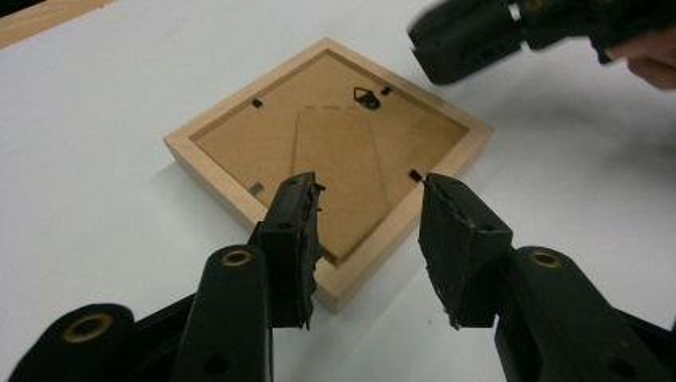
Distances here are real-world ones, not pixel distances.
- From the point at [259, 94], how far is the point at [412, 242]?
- 114 mm.
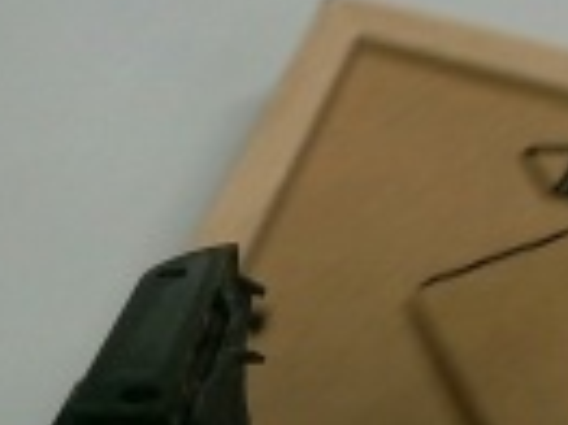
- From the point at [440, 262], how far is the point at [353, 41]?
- 46 mm.
